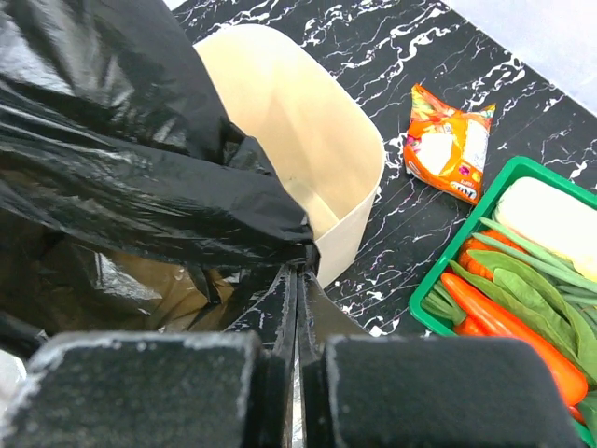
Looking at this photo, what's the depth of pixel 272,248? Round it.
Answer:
14 centimeters
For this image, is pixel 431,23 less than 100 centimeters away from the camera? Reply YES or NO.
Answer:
YES
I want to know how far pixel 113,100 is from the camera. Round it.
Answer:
12 centimeters
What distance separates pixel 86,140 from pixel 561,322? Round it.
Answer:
46 centimeters
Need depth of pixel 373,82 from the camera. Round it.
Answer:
59 centimeters
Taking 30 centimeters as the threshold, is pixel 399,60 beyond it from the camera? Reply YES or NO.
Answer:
YES
